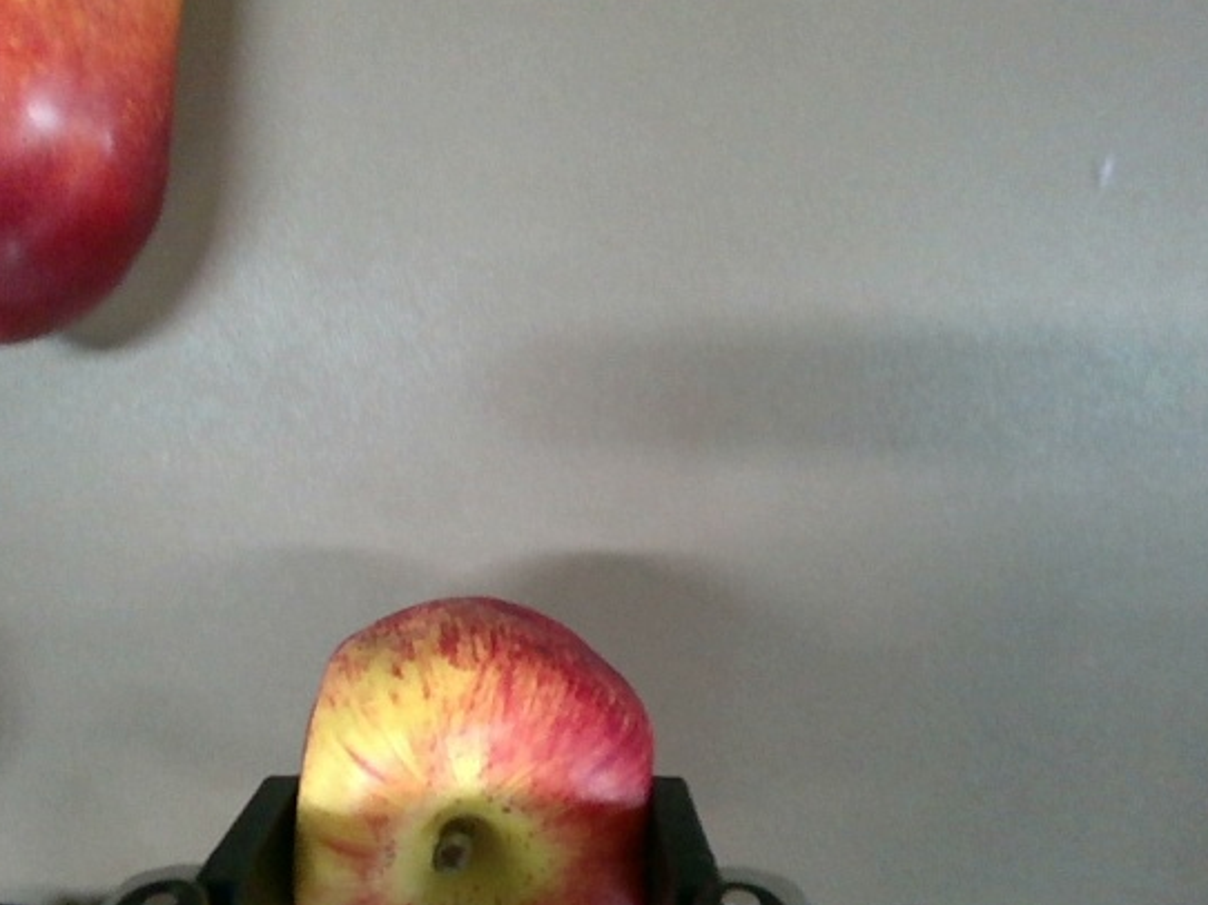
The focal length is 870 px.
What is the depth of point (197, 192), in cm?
22.2
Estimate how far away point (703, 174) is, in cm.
21.4
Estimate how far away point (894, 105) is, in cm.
20.8
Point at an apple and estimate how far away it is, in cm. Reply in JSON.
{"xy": [478, 761], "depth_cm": 13.6}
